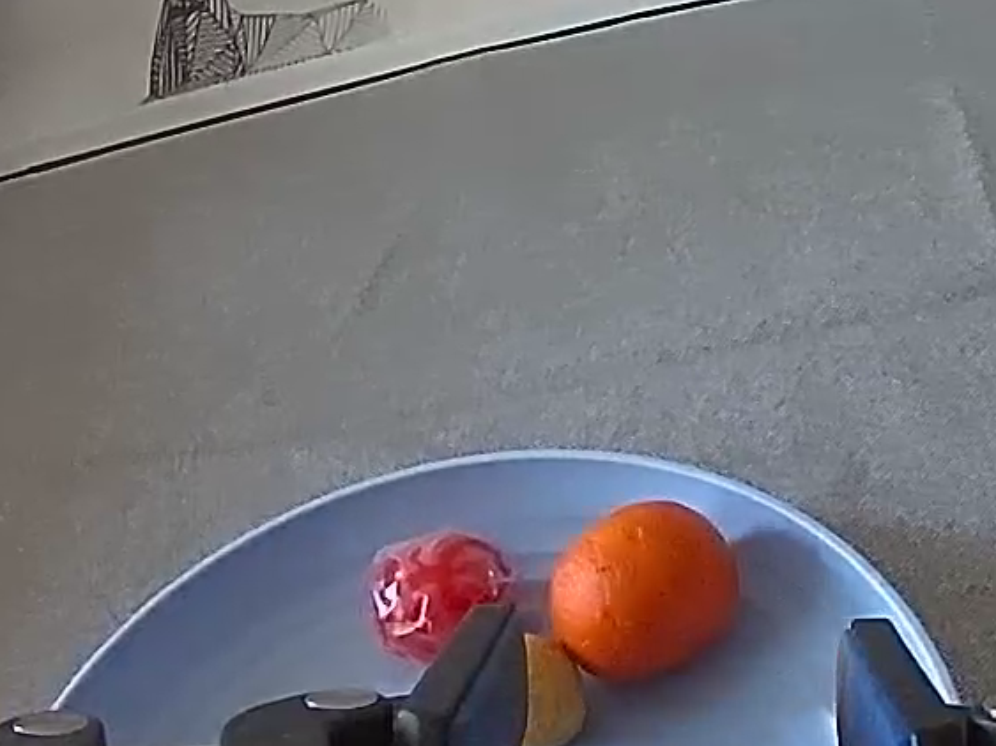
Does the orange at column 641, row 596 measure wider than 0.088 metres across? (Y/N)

N

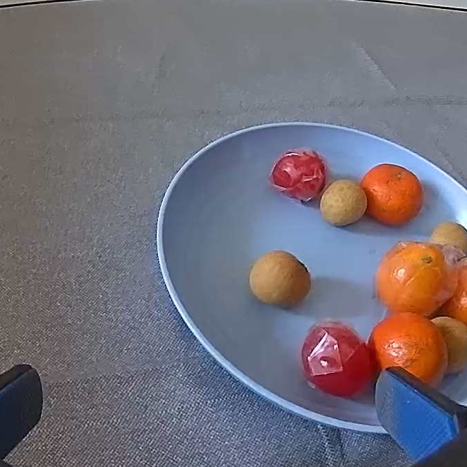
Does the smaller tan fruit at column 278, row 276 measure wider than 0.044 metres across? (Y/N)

N

